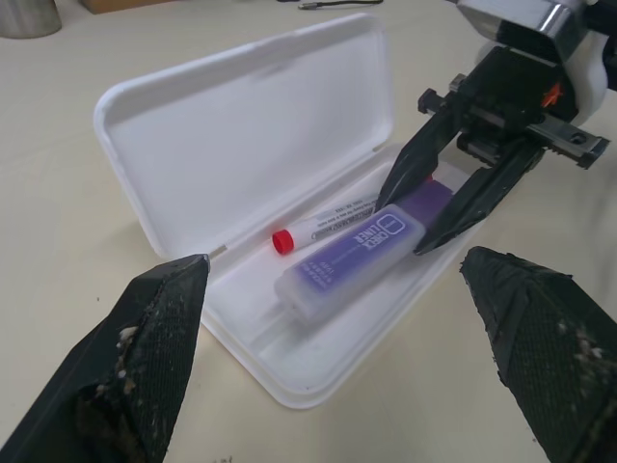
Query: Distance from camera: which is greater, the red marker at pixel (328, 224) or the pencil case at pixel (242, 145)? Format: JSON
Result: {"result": "red marker"}
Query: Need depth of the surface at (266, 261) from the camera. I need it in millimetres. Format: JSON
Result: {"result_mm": 215}
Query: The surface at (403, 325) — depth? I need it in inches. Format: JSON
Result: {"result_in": 7.6}
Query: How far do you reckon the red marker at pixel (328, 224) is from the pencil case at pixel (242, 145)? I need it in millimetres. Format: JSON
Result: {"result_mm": 70}
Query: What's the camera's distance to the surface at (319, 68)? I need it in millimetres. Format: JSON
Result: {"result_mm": 226}
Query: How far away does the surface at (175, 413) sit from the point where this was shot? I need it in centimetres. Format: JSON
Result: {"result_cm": 7.6}
